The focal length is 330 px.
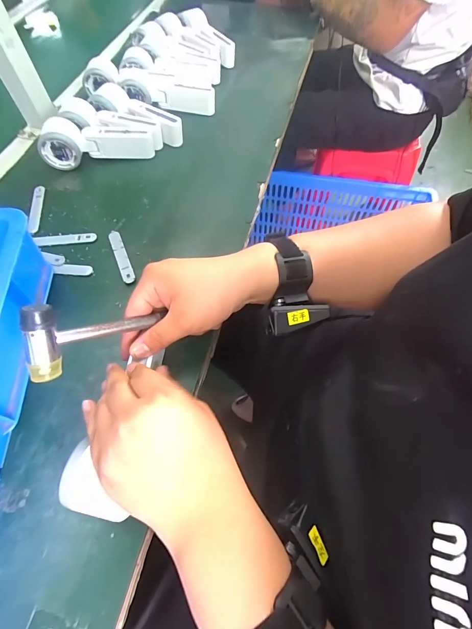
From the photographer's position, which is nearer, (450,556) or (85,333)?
(450,556)

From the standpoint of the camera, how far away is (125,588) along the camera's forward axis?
0.27 m

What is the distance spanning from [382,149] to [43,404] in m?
1.07

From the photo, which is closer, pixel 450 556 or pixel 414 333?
pixel 450 556

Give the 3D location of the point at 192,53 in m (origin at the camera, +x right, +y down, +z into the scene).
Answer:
(-0.084, -0.502, 0.627)

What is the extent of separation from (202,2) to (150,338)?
3.334 feet

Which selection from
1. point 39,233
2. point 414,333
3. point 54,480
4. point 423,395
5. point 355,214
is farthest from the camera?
point 355,214

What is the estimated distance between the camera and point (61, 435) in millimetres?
324

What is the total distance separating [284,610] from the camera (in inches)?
7.88

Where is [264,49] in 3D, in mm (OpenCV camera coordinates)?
(63, -584, 720)

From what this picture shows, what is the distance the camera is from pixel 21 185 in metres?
0.50

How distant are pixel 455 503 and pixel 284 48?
34.21 inches

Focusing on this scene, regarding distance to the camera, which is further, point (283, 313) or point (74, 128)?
point (74, 128)

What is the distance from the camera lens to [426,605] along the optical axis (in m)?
0.16

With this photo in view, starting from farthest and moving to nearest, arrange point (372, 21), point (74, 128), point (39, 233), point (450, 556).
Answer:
point (372, 21), point (74, 128), point (39, 233), point (450, 556)

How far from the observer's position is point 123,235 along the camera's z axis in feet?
1.46

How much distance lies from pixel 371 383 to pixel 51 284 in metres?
0.39

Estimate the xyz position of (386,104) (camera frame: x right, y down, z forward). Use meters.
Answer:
(0.391, -0.543, 0.845)

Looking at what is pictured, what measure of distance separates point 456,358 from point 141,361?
25.8cm

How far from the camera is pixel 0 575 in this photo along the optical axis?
270mm

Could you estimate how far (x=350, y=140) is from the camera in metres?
0.93

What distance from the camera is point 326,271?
328mm

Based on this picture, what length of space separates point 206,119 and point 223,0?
0.53 m
